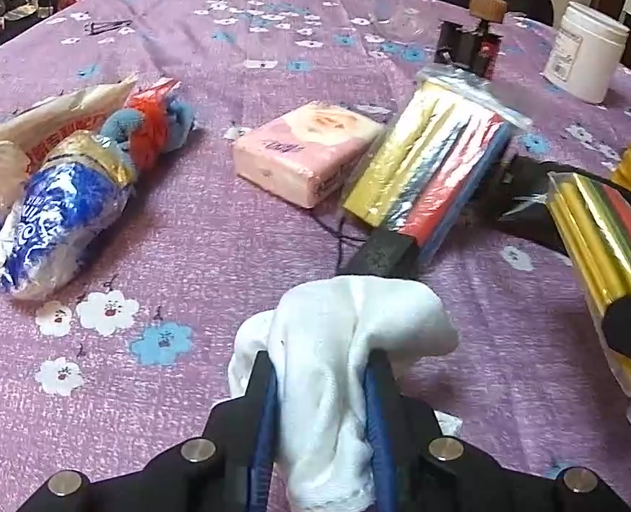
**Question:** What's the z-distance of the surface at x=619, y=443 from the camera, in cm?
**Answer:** About 14.7 cm.

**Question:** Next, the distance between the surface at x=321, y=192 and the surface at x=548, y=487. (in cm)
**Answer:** About 17.4 cm.

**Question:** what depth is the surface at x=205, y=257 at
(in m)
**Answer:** About 0.197 m.

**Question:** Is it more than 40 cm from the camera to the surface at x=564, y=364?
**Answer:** No.

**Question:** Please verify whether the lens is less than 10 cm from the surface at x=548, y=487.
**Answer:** Yes.

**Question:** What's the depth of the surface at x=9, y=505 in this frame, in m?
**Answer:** About 0.103 m.

